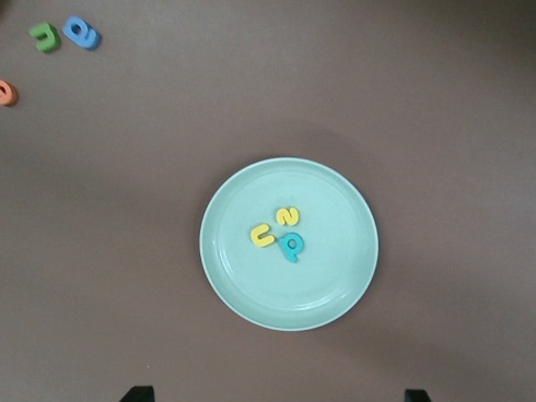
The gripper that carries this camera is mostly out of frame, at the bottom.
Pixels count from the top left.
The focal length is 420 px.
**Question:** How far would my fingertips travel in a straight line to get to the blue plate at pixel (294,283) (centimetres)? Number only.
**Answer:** 33.9

